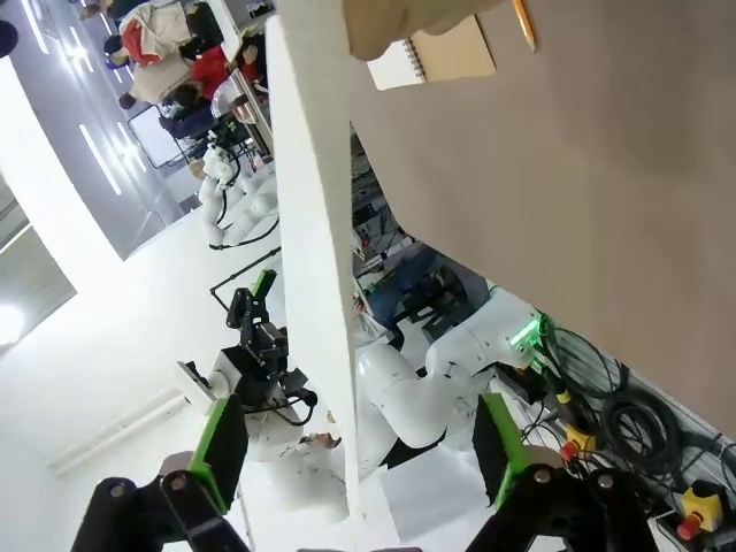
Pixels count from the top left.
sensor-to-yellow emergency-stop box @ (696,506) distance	19.7 in
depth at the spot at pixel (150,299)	137.7 in
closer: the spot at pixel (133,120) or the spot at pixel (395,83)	The spot at pixel (395,83)
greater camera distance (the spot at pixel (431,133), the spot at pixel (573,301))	The spot at pixel (431,133)
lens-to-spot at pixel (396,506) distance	45.9 in
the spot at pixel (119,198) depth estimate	156.7 in
